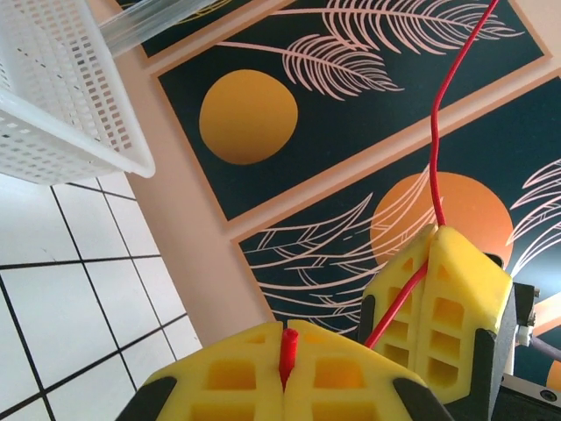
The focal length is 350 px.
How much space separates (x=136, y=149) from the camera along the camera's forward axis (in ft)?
1.254

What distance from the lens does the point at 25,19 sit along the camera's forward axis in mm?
418

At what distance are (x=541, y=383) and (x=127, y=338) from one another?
612 millimetres

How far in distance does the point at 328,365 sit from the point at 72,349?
0.986 feet

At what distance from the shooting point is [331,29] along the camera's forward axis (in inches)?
24.57

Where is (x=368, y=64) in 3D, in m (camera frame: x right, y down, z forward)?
(0.159, -0.262, 0.611)

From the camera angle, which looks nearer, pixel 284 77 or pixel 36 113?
pixel 36 113

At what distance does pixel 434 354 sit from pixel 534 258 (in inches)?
21.85

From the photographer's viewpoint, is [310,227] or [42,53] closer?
[42,53]

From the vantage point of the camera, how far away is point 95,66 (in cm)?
41.4

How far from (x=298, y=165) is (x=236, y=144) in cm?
11.9

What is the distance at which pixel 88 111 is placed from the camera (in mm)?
399

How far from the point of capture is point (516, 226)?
1.839 feet

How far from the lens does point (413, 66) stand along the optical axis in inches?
23.64

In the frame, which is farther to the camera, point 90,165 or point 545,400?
point 90,165

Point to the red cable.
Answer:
[436, 132]

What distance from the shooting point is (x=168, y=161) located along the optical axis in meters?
0.630

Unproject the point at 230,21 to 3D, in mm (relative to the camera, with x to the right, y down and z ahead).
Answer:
(-90, -358, 646)
